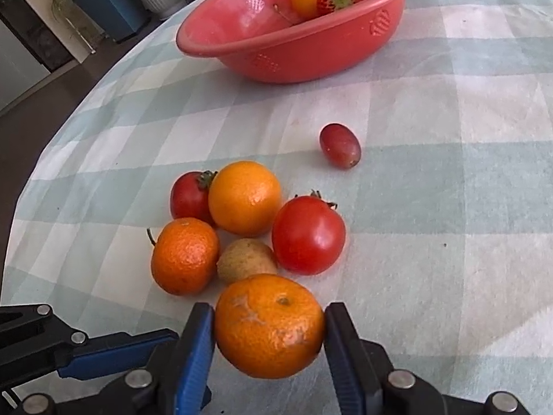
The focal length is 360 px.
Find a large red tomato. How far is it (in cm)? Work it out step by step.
Location: (308, 235)
Edge pixels: (290, 199), (325, 270)
Apparent span = √((325 - 290)² + (270 - 199)²) = 79 px
Physical span ≈ 3.4 cm
Distance from the camera = focal length × physical span / apparent span = 360 × 3.4 / 79 = 15.5 cm
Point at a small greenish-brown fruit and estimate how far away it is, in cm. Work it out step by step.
Location: (246, 261)
Edge pixels: (216, 266), (273, 252)
Apparent span = √((273 - 216)² + (266 - 252)²) = 59 px
Physical span ≈ 2.6 cm
Distance from the camera = focal length × physical span / apparent span = 360 × 2.6 / 59 = 15.9 cm
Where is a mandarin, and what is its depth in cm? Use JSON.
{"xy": [270, 326], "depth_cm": 10.7}
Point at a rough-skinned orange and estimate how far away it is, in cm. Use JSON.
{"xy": [185, 256], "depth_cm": 15.7}
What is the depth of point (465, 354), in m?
0.11
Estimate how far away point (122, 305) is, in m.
0.20
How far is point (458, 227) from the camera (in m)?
0.14
